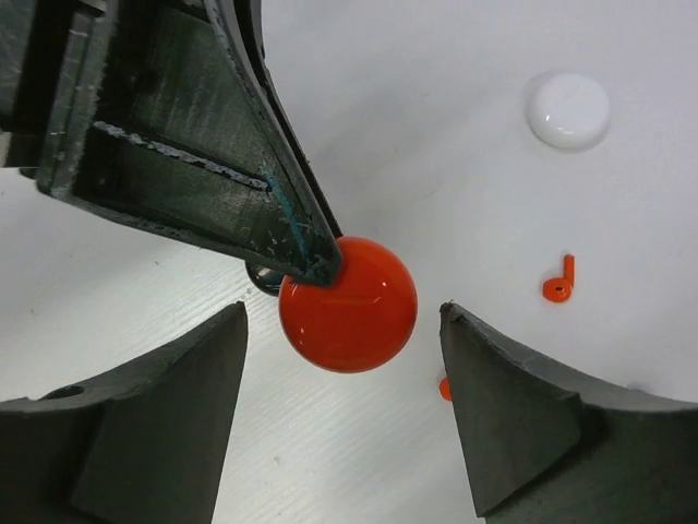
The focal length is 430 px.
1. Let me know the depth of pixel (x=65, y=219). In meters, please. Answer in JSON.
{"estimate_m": 0.297}
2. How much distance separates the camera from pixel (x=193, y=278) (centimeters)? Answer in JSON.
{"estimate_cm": 28.2}
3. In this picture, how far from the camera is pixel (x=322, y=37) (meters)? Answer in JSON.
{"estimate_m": 0.309}
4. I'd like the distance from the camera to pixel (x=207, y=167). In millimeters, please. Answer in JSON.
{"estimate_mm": 123}
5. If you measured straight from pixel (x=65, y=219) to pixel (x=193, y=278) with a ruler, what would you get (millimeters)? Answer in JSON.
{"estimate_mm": 106}
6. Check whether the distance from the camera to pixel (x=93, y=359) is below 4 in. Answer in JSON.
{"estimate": false}
